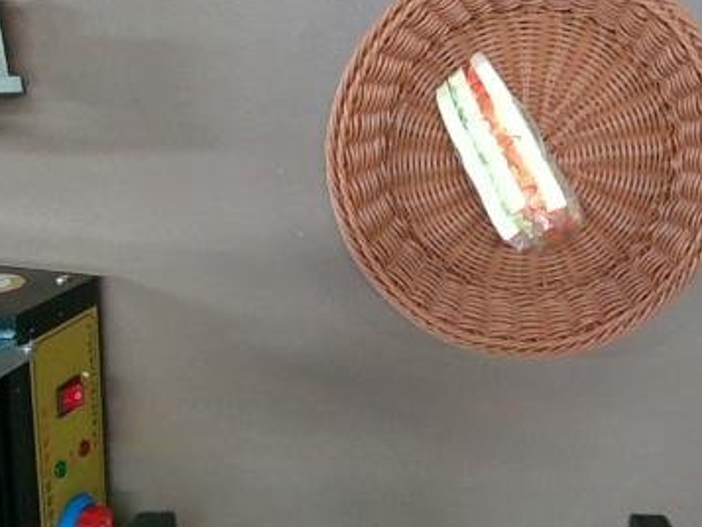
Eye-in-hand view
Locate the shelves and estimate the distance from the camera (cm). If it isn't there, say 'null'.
null
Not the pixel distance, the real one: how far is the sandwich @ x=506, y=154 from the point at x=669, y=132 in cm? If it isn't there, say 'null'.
~15.1 cm
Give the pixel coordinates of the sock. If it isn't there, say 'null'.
null
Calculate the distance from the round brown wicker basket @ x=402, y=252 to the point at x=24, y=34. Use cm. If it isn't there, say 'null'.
~34.6 cm
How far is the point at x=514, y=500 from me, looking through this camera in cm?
~66.0 cm
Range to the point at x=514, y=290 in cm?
~60.1 cm
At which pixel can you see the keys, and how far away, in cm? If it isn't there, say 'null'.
null
